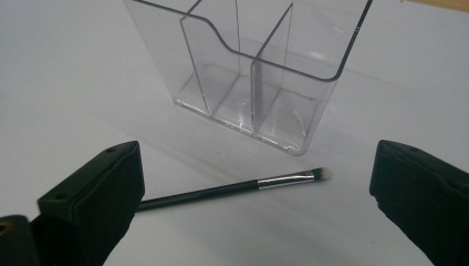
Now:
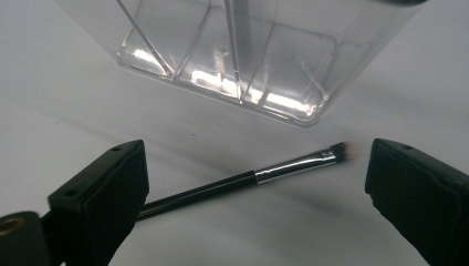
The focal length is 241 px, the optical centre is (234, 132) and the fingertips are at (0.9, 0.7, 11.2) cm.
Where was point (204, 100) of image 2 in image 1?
[228, 131]
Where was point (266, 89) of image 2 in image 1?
[271, 129]
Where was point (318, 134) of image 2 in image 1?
[304, 161]
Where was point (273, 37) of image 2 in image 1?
[279, 96]
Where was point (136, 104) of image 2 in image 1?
[182, 129]
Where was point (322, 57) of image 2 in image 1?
[310, 112]
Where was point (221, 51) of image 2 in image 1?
[243, 102]
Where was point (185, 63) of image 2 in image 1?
[218, 107]
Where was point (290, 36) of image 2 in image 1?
[290, 97]
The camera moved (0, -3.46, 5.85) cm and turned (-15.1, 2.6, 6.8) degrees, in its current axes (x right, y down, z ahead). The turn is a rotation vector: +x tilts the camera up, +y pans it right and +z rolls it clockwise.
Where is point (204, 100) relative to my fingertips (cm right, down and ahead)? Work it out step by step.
In image 1: (228, 131)
Lens distortion: small
Without the rotation = (228, 131) rotated by (15.1, -2.6, -6.8) degrees = (213, 67)
Disparity in y = 67 − 100 = -33 px
Pixels from centre = 67 − 132 = -65 px
Depth = (focal length × move down − pixels from centre × move ahead) / disparity = (241 × (-3.46) − (-65) × 5.85) / (-33) = (-833.86 − (-380.25)) / (-33) = -453.61 / (-33) = 13.7 cm
Right of the camera = (x − centre x) × depth / focal length = (204 − 234) × 13.7 / 241 = -1.7 cm
Down from the camera = (y − centre y) × depth / focal length = (100 − 132) × 13.7 / 241 = -1.8 cm
From the fingertips = (right, down, depth) − fingertips = (-1.7, -1.8, 13.7) − (0.9, 0.7, 11.2) = (-2.6, -2.5, 2.5) cm
Between the fingers? no
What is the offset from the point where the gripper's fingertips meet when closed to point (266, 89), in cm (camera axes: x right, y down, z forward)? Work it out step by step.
In image 1: (271, 129)
Lens distortion: small
Without the rotation = (271, 129) rotated by (15.1, -2.6, -6.8) degrees = (257, 60)
Disparity in y = 60 − 89 = -29 px
Pixels from centre = 60 − 132 = -72 px
Depth = (focal length × move down − pixels from centre × move ahead) / disparity = (241 × (-3.46) − (-72) × 5.85) / (-29) = (-833.86 − (-421.2)) / (-29) = -412.66 / (-29) = 14.2 cm
Right of the camera = (x − centre x) × depth / focal length = (266 − 234) × 14.2 / 241 = 1.9 cm
Down from the camera = (y − centre y) × depth / focal length = (89 − 132) × 14.2 / 241 = -2.5 cm
From the fingertips = (right, down, depth) − fingertips = (1.9, -2.5, 14.2) − (0.9, 0.7, 11.2) = (1.0, -3.2, 3.0) cm
Between the fingers? no
